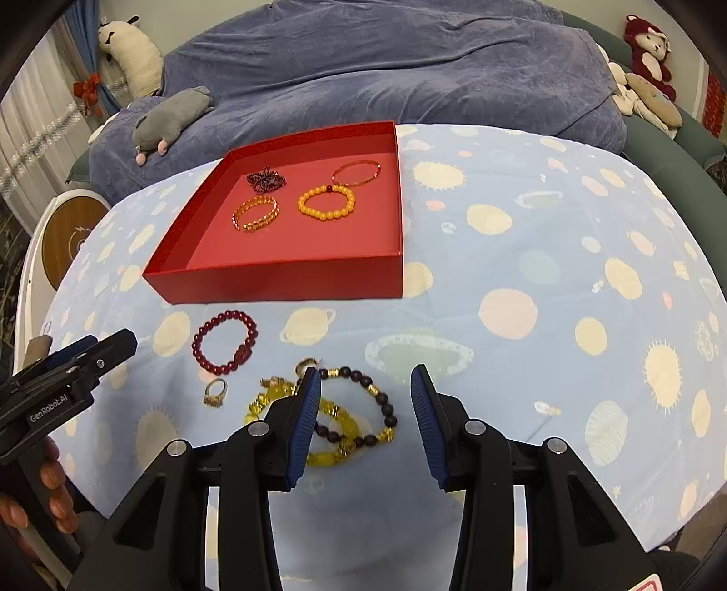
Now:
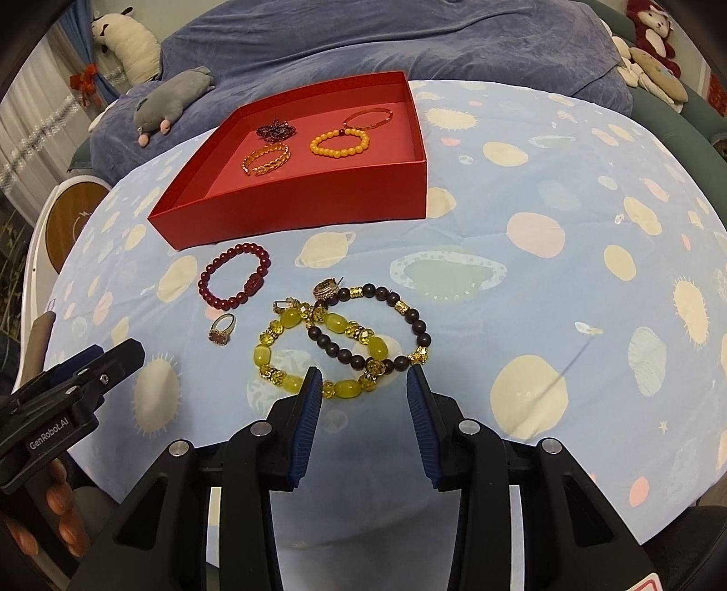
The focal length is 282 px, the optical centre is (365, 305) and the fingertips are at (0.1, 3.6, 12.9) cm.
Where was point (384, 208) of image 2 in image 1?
[362, 289]
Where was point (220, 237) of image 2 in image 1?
[211, 298]
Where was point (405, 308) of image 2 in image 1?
[376, 391]
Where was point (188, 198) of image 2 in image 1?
[179, 258]
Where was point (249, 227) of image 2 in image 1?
[238, 295]
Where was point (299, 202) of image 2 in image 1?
[284, 278]
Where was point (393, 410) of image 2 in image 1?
[365, 477]
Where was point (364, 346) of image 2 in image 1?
[339, 423]
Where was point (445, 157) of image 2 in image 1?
[427, 225]
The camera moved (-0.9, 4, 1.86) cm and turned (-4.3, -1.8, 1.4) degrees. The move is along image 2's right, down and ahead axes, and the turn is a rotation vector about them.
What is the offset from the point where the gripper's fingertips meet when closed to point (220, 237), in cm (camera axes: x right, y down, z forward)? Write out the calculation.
Match in image 1: (211, 298)
Lens distortion: too large to triangulate
Estimated depth ≈ 21.7 cm
Right of the camera ≈ -12.6 cm
Down from the camera ≈ -6.0 cm
Offset = (right, down, depth) − fingertips = (-12.6, -6.0, 21.7) − (0.1, 3.6, 12.9) = (-12.7, -9.6, 8.8) cm
Is that point where the fingertips would close? no
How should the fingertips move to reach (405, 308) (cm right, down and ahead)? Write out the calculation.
Match in image 1: (376, 391)
Lens distortion: small
Without the rotation = (376, 391) rotated by (4.3, 1.8, -1.4) degrees = (386, 368)
Shift in y = 368 − 308 = 60 px
Pixels from centre = 368 − 305 = 63 px
Depth = (focal length × move down − pixels from centre × move ahead) ÷ shift = (282 × 4 − 63 × 1.86) ÷ 60 = (1128 − 117.18) ÷ 60 = 1010.82 ÷ 60 = 16.8 cm
Right of the camera = (x − centre x) × depth ÷ focal length = (405 − 365) × 16.8 ÷ 282 = 2.4 cm
Down from the camera = (y − centre y) × depth ÷ focal length = (308 − 305) × 16.8 ÷ 282 = 0.2 cm
Offset = (right, down, depth) − fingertips = (2.4, 0.2, 16.8) − (0.1, 3.6, 12.9) = (2.3, -3.4, 3.9) cm
Is that point where the fingertips would close? no
